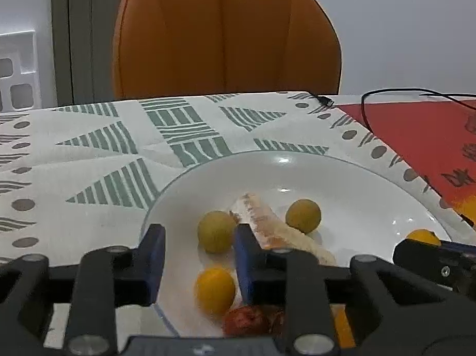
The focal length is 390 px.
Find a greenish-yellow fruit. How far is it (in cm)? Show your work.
Position in the image: (217, 231)
Endpoints: (209, 254), (221, 211)
Size in the image = sqrt((221 - 209)^2 + (254 - 211)^2) = 45 px
True size ≈ 2.9 cm
Depth = focal length * true size / size in the image = 390 * 2.9 / 45 = 25.1 cm
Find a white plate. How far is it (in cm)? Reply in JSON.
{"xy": [360, 179], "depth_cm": 28.1}
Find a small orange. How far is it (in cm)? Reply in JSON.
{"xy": [215, 290], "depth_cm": 18.6}
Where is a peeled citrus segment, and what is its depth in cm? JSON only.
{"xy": [265, 220], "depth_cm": 25.1}
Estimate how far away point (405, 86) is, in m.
0.933
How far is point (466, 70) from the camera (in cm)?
73.2
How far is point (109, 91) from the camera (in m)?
1.645
